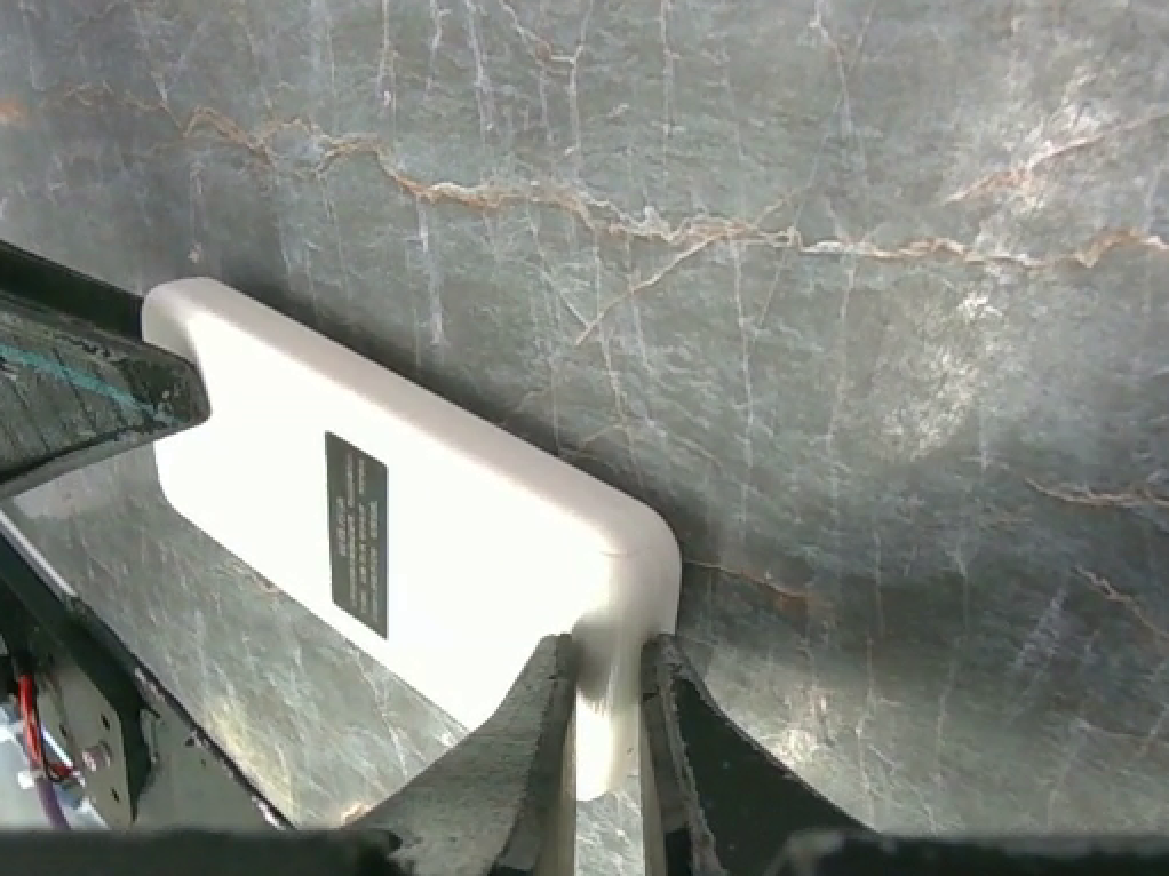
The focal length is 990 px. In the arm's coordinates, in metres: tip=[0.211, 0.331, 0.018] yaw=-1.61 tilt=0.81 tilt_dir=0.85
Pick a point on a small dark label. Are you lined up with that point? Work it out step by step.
Small dark label: pixel (353, 470)
Going straight down, the gripper lands at: (664, 619)
Gap right in the image ≈ -0.053 m
Gap up in the image ≈ 0.018 m
Image right, in the arm's axes = (cos(yaw), sin(yaw)) = (cos(-1.61), sin(-1.61)) = (-0.039, -0.999)
Image up, in the arm's axes = (-sin(yaw), cos(yaw)) = (0.999, -0.039)
Move = gap right · image right + gap up · image up = -0.053 · (-0.039, -0.999) + 0.018 · (0.999, -0.039) = (0.020, 0.052) m
Goal = tip + move = (0.211, 0.331) + (0.020, 0.052) = (0.231, 0.383) m
Distance to move = √(0.020² + 0.052²) = 0.056 m
Lined up (within 0.02 m)? 0.056 ≥ 0.02, so no
